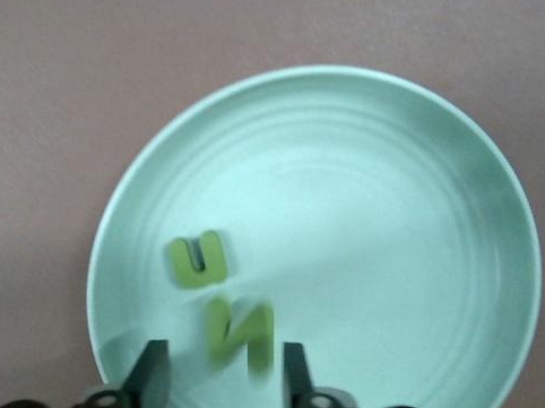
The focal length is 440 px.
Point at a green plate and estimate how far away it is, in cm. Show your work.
Pixel: (370, 218)
Endpoints: (88, 306), (534, 227)
Size in the image = √((534 - 88)² + (306 - 227)²) = 453 px
True size ≈ 19.4 cm
Depth = focal length × true size / size in the image = 440 × 19.4 / 453 = 18.8 cm
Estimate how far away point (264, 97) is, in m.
0.18
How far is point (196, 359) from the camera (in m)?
0.20
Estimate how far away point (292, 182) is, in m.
0.20
